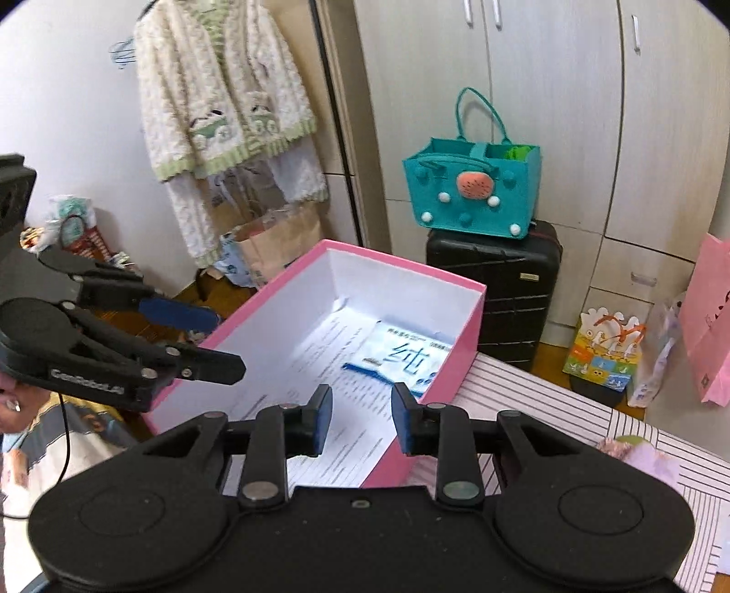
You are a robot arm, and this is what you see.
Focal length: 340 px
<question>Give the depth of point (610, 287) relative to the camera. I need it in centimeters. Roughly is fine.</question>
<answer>Roughly 87 cm.</answer>
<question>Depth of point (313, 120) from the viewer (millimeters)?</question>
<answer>Roughly 1001 mm.</answer>
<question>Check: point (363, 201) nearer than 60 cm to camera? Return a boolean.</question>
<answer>False</answer>
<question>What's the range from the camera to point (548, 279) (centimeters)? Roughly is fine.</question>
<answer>Roughly 75 cm.</answer>
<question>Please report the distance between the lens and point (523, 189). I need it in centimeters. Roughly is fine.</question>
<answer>Roughly 66 cm.</answer>
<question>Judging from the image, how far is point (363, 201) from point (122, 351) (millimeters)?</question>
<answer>Roughly 1206 mm.</answer>
